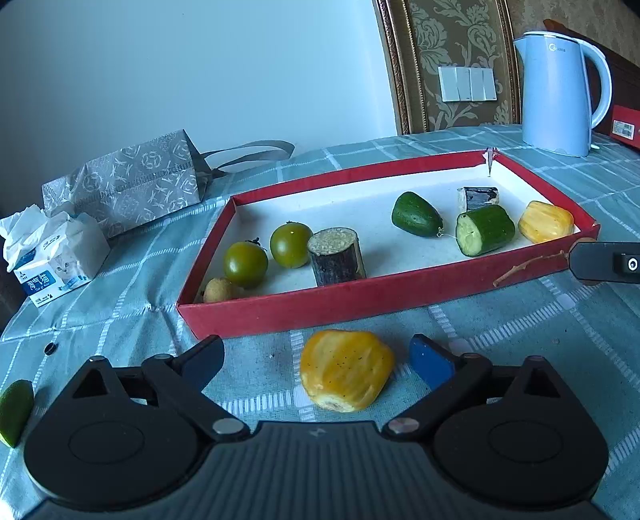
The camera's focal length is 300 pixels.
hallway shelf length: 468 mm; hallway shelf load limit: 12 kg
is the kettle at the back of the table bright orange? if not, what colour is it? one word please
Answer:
blue
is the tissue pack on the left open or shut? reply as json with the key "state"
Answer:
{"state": "open"}
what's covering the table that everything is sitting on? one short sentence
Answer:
the table is covered with a blue-green patterned tablecloth.
Please give distance of point <319, 376> from point <204, 226>.
Answer:
10.9in
Could you work out the distance between point <237, 167> and the red tray near <360, 298>?
Answer:
17.9in
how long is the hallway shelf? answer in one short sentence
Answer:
the hallway shelf is 468 mm long.
